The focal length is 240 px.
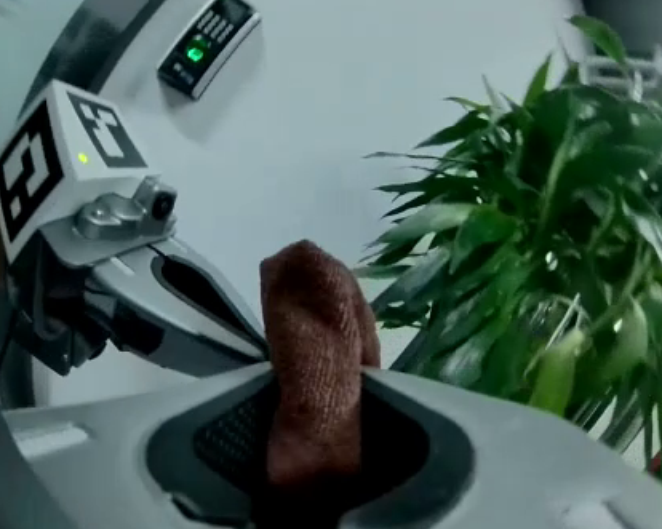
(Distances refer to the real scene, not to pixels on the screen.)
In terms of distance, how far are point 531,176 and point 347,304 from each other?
36.3 centimetres

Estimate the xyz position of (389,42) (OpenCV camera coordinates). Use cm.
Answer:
(13.2, -46.8, 38.7)

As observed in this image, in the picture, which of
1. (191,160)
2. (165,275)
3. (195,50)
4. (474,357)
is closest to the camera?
(165,275)

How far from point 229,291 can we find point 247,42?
435mm

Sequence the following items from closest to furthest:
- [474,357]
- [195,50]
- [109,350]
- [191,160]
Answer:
[474,357]
[195,50]
[191,160]
[109,350]

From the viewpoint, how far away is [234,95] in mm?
340

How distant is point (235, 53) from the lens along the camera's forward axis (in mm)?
308

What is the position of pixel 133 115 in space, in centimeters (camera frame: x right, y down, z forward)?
(-33.2, -24.5, 28.7)

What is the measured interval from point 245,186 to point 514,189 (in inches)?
17.20

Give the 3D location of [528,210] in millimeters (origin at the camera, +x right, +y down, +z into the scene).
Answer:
(273, -69, 277)

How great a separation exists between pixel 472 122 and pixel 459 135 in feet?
0.105

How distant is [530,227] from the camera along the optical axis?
0.274 metres

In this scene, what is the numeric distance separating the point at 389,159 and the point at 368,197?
10.0cm

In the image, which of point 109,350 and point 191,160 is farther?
point 109,350

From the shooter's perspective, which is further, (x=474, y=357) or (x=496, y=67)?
(x=496, y=67)

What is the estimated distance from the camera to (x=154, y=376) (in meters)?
0.513

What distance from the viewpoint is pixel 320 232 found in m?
0.519

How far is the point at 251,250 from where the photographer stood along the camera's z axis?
47.5 centimetres

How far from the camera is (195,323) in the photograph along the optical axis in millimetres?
107

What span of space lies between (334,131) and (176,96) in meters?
0.300

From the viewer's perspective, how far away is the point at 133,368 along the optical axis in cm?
48.2

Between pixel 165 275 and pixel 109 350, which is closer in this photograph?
pixel 165 275

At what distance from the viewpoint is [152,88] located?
0.281m
